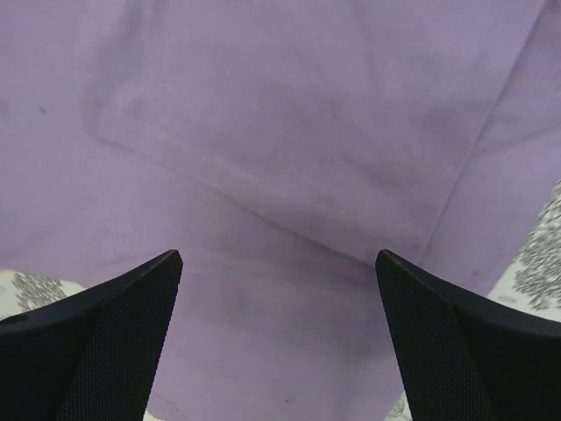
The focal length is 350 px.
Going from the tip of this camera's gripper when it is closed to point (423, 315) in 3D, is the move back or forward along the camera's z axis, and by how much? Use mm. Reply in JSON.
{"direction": "back", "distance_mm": 49}

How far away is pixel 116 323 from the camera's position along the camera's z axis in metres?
0.09

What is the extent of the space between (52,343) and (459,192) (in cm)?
16.1

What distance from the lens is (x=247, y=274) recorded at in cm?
19.9

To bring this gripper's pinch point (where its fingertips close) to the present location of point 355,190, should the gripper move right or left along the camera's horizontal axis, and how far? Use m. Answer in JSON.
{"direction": "right", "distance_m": 0.038}

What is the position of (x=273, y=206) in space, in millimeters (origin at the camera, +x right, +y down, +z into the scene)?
(-4, -4, 183)

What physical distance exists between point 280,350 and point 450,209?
126 millimetres

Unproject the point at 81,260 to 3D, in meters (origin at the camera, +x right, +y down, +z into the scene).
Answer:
(-0.133, 0.030, 0.228)

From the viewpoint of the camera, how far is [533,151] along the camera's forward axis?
0.15 metres

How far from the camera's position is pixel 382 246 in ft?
0.57

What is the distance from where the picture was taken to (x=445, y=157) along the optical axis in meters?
0.15

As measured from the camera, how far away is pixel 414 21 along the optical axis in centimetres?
14.3

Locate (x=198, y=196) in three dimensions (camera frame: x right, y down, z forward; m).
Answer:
(-0.046, -0.010, 0.192)

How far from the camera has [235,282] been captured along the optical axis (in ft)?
0.66

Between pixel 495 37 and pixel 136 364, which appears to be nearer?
pixel 136 364

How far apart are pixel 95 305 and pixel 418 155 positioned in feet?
0.46

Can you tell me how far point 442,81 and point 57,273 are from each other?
261 mm

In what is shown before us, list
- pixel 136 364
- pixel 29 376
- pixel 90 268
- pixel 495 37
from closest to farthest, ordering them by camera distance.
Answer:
1. pixel 29 376
2. pixel 136 364
3. pixel 495 37
4. pixel 90 268

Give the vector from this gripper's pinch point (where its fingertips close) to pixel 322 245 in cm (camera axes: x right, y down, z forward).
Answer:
(2.3, -0.3, 3.3)

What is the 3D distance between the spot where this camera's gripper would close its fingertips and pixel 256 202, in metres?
0.04

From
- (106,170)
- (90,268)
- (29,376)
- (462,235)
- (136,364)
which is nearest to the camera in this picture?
(29,376)

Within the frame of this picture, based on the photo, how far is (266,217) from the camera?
18.5cm

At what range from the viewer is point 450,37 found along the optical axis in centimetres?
14.1

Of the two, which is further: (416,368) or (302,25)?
(302,25)

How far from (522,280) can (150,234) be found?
200 millimetres

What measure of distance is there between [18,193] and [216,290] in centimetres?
14.8
